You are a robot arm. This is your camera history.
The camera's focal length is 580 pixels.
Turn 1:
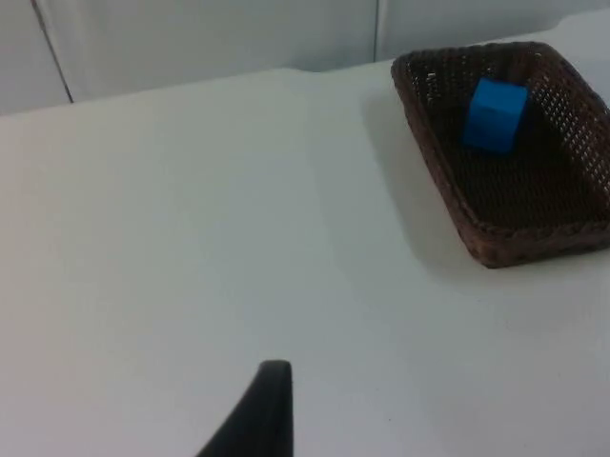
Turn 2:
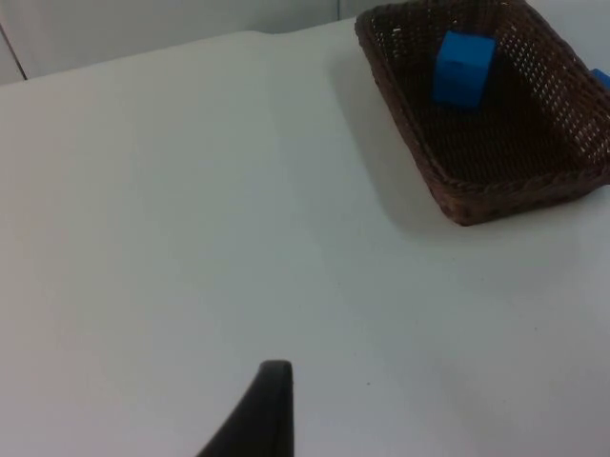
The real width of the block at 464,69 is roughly 50 mm.
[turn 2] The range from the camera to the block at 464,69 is 564 mm.
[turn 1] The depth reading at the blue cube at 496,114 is 578 mm.
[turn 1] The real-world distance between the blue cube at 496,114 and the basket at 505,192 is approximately 77 mm.
